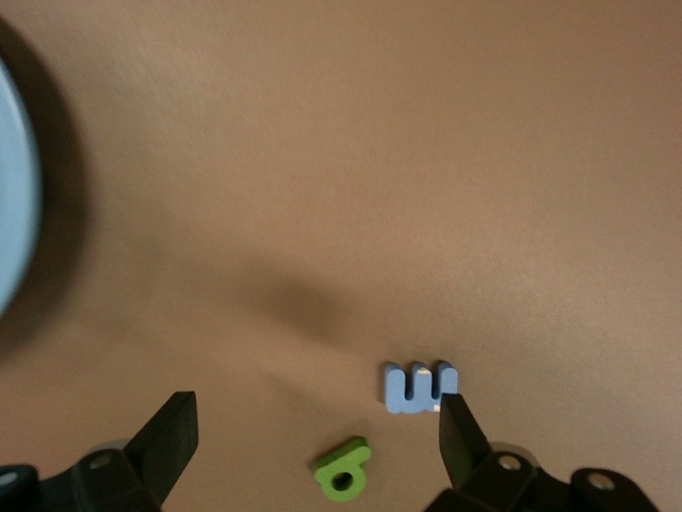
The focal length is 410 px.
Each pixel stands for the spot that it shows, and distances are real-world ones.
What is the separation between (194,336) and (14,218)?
0.09 meters

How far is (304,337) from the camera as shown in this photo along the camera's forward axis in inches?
8.27

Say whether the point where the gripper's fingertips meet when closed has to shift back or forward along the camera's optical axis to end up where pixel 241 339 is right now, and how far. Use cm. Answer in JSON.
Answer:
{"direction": "forward", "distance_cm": 4.4}

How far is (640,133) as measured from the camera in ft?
0.68

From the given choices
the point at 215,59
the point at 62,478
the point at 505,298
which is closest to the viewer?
the point at 62,478

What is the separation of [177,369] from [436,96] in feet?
0.61

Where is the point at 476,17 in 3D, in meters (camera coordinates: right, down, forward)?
(0.063, -0.115, 0.194)

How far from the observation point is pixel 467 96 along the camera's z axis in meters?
0.20

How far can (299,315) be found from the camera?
208 mm

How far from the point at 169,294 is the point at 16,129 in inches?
3.57

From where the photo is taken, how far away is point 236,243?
7.91 inches

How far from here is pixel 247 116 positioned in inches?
7.60

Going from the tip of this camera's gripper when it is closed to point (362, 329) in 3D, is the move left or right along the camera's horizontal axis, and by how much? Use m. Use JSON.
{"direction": "right", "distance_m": 0.020}

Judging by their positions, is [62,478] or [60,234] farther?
[60,234]

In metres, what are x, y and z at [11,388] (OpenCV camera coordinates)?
(-0.166, 0.064, 0.204)

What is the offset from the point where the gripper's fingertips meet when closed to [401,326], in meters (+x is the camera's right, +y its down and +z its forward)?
(0.040, -0.028, 0.048)

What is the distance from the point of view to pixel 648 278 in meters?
0.22

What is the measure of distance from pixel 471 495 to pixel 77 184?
0.668 feet

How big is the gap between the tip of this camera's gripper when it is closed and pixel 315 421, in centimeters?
5.8

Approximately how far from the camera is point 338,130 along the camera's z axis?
0.645 ft

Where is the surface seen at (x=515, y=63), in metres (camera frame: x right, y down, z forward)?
(0.082, -0.095, 0.198)

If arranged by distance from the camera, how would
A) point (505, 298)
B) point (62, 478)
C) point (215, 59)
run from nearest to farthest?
point (62, 478) → point (215, 59) → point (505, 298)

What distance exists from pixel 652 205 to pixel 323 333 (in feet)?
0.60

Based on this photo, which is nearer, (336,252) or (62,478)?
(62,478)

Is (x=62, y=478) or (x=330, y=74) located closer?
(x=62, y=478)

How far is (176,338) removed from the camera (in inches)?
8.09

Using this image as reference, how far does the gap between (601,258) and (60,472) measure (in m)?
0.30
